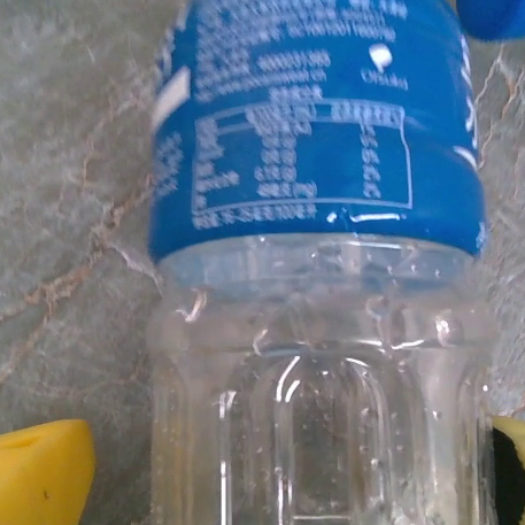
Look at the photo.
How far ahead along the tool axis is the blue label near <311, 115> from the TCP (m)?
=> 0.005 metres
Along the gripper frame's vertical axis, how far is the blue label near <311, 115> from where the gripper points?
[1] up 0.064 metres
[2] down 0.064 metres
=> 1
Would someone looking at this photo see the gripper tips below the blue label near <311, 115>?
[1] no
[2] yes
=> 2
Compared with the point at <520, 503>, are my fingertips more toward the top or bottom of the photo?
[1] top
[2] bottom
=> 1
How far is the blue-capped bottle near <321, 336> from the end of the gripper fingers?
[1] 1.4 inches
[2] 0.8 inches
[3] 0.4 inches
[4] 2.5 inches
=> 1
